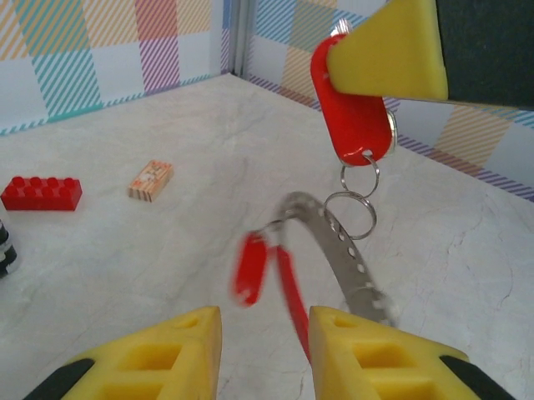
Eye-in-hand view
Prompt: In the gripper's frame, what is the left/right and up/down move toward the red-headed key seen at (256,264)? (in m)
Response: 0.004 meters to the left, then 0.047 meters down

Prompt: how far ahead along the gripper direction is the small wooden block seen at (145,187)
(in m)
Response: about 0.265 meters

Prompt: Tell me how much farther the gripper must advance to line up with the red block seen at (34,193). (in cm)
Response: about 22.9 centimeters

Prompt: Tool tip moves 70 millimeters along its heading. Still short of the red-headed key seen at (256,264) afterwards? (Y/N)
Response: Y

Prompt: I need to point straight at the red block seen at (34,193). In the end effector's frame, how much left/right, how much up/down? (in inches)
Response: 9.0 inches to the left, then 2.5 inches down

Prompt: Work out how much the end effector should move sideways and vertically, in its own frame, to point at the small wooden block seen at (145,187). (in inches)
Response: 5.1 inches to the left, then 2.9 inches down

